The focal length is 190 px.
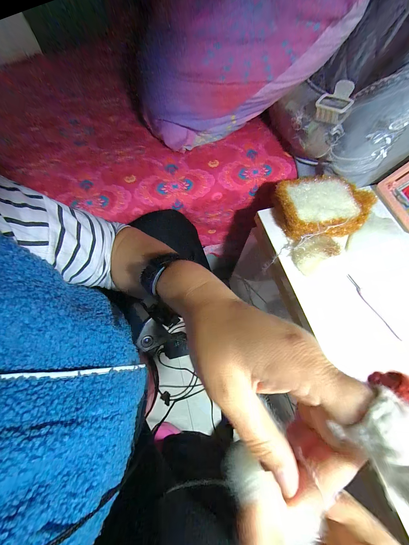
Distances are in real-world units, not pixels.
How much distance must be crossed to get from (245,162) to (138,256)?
0.317 m

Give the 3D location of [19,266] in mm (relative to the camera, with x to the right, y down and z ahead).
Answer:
(-158, -6, 165)

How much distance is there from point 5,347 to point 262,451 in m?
0.207

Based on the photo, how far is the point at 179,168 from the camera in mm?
400

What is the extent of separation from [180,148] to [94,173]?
188mm

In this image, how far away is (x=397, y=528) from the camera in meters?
0.249

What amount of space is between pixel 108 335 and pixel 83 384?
0.164 ft

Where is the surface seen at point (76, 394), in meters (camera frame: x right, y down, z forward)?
(-0.115, 0.110, 0.174)

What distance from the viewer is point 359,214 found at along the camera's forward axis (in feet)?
1.064

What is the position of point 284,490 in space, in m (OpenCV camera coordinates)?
(0.043, 0.118, 0.104)

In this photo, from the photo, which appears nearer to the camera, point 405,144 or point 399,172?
point 405,144

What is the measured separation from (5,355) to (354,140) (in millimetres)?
515

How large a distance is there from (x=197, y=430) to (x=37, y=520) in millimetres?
609

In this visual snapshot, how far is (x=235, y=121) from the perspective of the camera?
37.5 cm

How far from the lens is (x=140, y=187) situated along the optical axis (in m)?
0.384

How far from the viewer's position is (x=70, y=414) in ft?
0.542

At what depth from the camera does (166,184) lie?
1.278ft

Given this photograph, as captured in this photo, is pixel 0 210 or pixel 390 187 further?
pixel 390 187

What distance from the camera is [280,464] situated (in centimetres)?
10.6

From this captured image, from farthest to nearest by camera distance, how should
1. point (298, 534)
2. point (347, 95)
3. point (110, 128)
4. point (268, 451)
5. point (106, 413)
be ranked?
point (110, 128)
point (347, 95)
point (106, 413)
point (298, 534)
point (268, 451)

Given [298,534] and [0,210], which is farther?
[0,210]

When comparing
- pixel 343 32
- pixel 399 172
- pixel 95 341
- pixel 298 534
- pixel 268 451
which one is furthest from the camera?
pixel 399 172

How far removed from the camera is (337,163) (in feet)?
1.135
